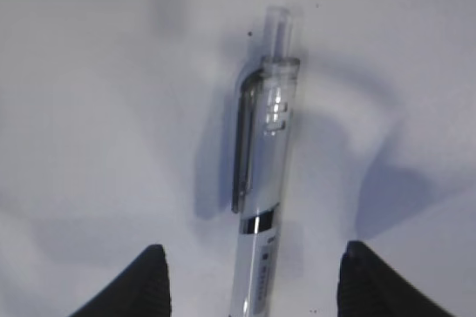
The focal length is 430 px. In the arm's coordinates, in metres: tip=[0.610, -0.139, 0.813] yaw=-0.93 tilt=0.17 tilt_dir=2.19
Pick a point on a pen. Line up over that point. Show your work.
Pen: pixel (267, 92)
Where the gripper would land: (253, 242)
Gap right in the image ≈ 0.003 m
Gap up in the image ≈ 0.044 m
Image right, in the arm's axes = (cos(yaw), sin(yaw)) = (cos(-0.93), sin(-0.93)) = (0.598, -0.802)
Image up, in the arm's axes = (-sin(yaw), cos(yaw)) = (0.802, 0.598)
Move = gap right · image right + gap up · image up = 0.003 · (0.598, -0.802) + 0.044 · (0.802, 0.598) = (0.037, 0.024) m
Goal = tip + move = (0.610, -0.139) + (0.037, 0.024) = (0.647, -0.115) m
Distance to move = √(0.037² + 0.024²) = 0.044 m
Lined up already (within 0.02 m)? 0.044 ≥ 0.02, so no
